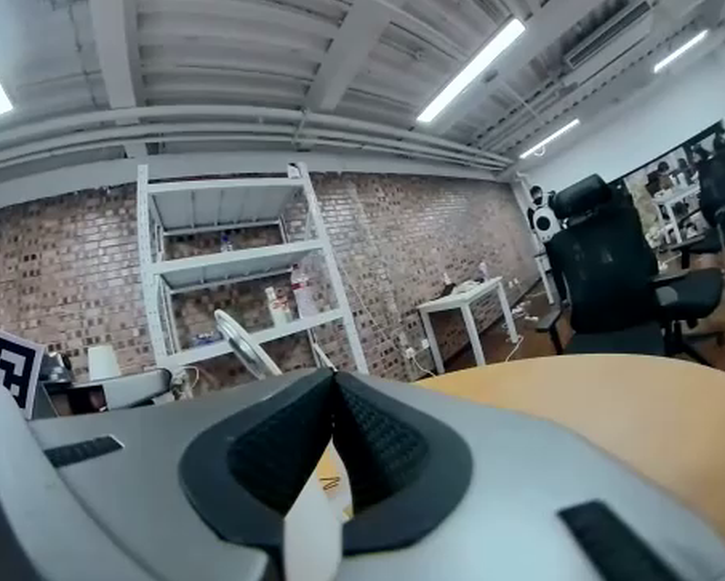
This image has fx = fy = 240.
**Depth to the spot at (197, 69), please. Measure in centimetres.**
104.8 cm.

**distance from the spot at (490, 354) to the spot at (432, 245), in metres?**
1.345 m.

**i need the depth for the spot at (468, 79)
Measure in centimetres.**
136.5 cm.

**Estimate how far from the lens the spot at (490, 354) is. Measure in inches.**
95.4 in.

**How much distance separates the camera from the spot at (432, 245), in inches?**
108.4 in.

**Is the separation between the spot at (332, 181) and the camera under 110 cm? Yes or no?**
No.

